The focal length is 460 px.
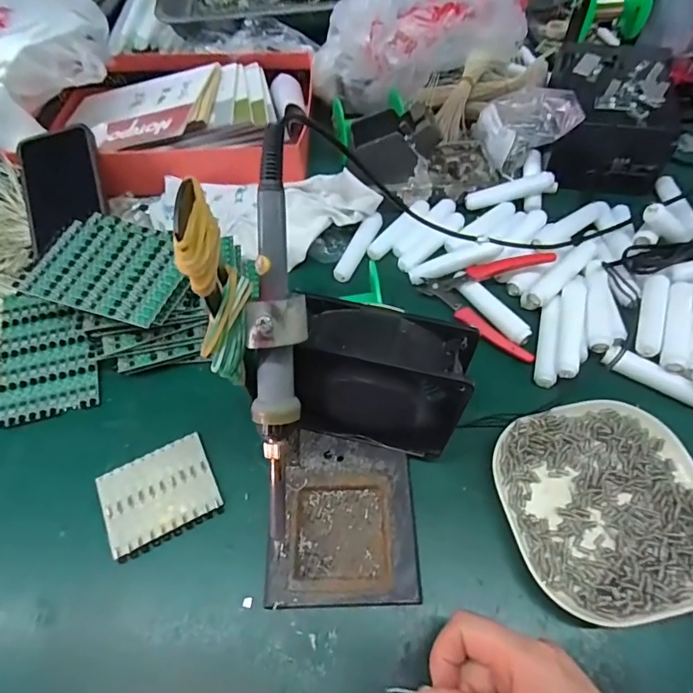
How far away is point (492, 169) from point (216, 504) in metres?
0.44

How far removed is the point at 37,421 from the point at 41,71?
41.1 cm

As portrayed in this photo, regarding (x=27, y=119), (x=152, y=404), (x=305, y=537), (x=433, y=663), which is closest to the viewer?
(x=433, y=663)

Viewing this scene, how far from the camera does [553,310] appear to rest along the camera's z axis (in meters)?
0.41

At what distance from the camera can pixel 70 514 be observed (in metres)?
0.34

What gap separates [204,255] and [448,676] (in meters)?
0.25

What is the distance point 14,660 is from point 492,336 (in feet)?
1.37

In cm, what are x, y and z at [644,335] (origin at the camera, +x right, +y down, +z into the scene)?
(24.8, -0.9, 38.3)

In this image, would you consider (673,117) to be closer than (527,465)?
No

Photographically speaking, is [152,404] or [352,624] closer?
[352,624]

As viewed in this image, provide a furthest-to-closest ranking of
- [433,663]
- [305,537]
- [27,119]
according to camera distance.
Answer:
[27,119] → [305,537] → [433,663]

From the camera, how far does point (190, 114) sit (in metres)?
0.51

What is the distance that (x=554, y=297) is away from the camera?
0.41 meters

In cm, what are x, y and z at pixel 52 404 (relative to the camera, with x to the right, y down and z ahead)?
(-24.6, 4.8, 38.6)

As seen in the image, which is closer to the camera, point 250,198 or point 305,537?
point 305,537

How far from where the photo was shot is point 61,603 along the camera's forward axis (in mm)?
312

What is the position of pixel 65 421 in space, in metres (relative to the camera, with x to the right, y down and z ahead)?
(-0.234, 0.062, 0.383)

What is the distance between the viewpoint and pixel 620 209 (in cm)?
47.7

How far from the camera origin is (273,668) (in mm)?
287

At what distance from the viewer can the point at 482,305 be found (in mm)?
421

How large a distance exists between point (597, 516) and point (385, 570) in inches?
6.12

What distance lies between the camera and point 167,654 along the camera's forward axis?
0.958 feet

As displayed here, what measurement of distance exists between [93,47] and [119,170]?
0.18 metres
